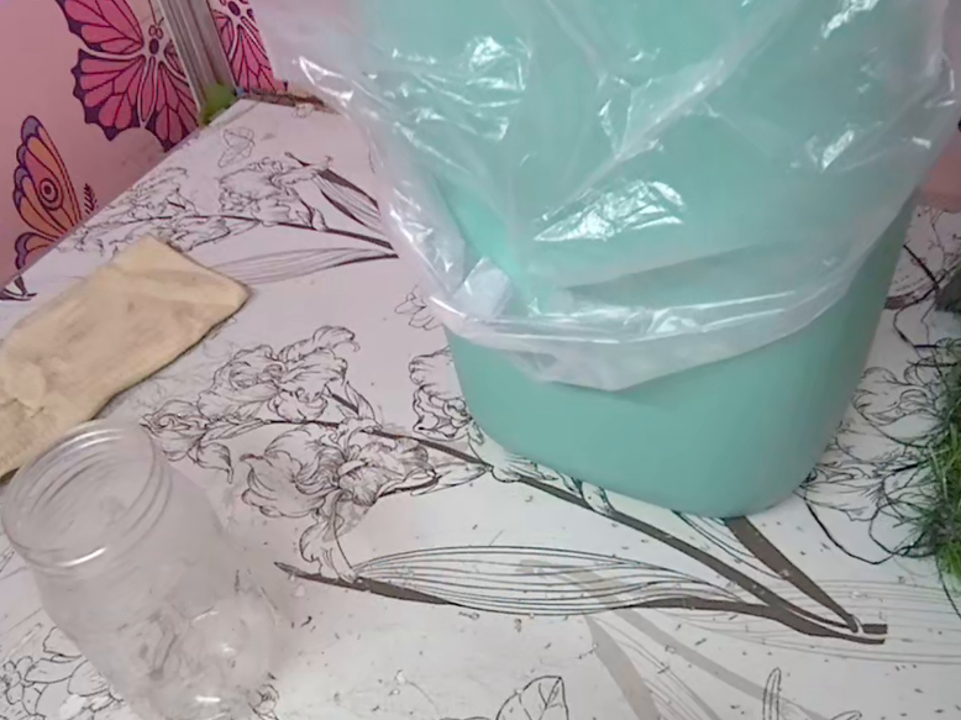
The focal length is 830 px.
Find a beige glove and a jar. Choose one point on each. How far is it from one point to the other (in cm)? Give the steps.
Beige glove: pixel (138, 313), depth ≈ 59.7 cm
Jar: pixel (147, 581), depth ≈ 30.7 cm
Difference in the image plane ≈ 16.9 cm
Depth difference = 59.7 - 30.7 = 29.0 cm
Total distance = √(difference in the image plane² + depth difference²) = √(16.9² + 29.0²) = 33.6 cm
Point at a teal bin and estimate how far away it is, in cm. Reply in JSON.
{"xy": [715, 436], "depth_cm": 34.1}
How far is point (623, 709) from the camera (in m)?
0.342
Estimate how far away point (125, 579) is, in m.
0.301
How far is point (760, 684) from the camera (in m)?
0.335
